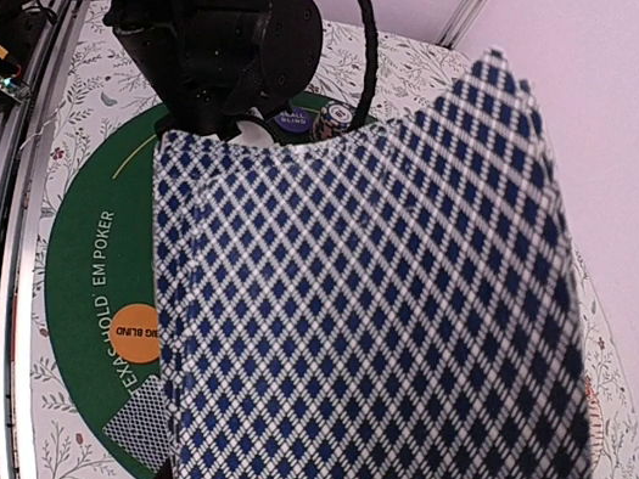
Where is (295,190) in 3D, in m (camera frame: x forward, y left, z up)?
(0.067, 0.004, 0.008)

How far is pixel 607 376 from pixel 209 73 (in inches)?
23.64

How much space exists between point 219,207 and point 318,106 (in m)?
0.46

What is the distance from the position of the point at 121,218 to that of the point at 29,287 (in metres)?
0.10

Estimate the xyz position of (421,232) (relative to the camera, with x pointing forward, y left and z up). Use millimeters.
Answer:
(57, -14, 1)

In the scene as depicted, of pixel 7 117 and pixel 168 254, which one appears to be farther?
pixel 7 117

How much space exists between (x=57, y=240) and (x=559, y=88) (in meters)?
0.72

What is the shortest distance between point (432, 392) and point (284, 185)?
0.04 metres

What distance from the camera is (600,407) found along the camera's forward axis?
431 millimetres

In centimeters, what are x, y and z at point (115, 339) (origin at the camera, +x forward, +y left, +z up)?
(28.5, 15.6, -7.8)

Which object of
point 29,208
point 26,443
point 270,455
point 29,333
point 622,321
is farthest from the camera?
point 622,321

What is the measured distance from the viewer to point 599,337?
1.614 feet

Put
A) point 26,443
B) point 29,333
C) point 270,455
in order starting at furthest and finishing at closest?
point 29,333 > point 26,443 > point 270,455

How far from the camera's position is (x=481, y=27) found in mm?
708

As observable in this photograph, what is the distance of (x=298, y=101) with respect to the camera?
495 mm

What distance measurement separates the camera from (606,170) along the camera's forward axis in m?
0.51

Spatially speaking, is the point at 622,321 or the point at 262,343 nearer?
the point at 262,343

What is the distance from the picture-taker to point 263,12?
0.17 metres

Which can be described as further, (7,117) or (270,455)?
(7,117)

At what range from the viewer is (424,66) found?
0.66 metres

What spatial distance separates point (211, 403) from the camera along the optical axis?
0.197ft

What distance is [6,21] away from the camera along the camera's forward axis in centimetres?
32.1

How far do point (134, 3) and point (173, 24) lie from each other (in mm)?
38
